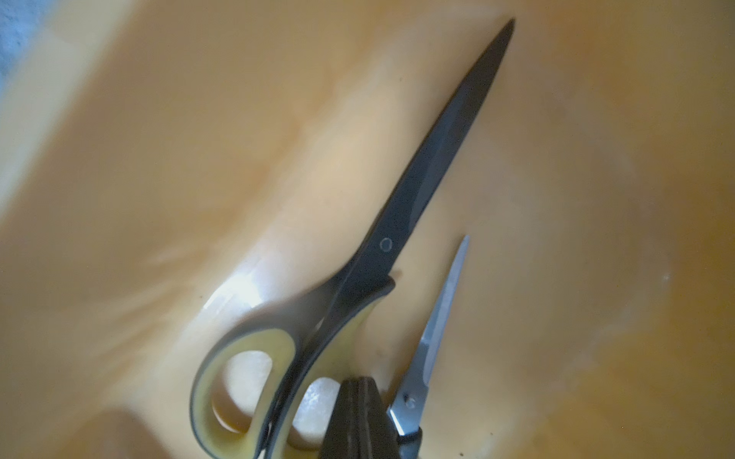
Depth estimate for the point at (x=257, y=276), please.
9.7 cm
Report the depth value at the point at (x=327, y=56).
8.1 cm
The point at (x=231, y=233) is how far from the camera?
9.4 cm
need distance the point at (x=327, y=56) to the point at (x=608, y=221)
11.8 cm
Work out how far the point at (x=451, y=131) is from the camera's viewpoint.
8.8 cm
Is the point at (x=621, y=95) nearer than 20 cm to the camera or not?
yes
